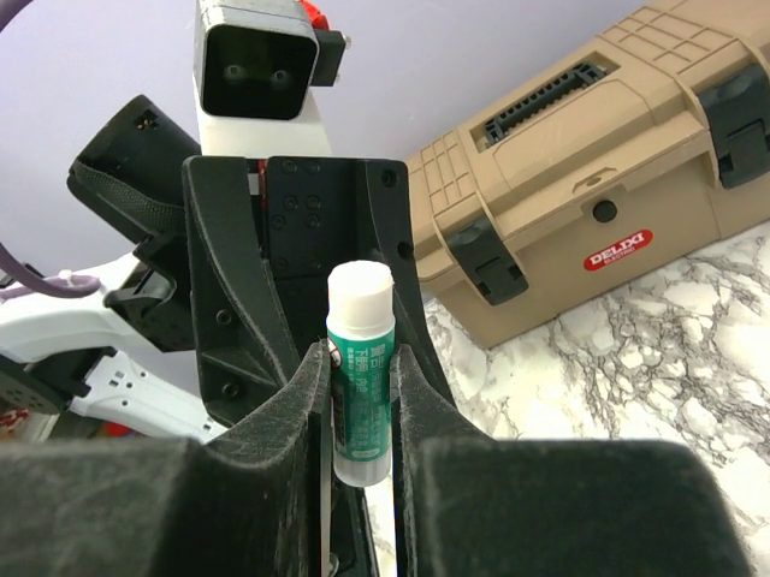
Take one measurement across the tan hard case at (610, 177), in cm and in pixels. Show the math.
Real span ≈ 27.6 cm
Edge pixels: (558, 64), (653, 269)
Span in pixels = √((653 − 558)² + (269 − 64)²) = 226 px
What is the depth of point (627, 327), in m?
0.54
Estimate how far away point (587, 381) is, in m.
0.53
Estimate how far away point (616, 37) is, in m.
0.54
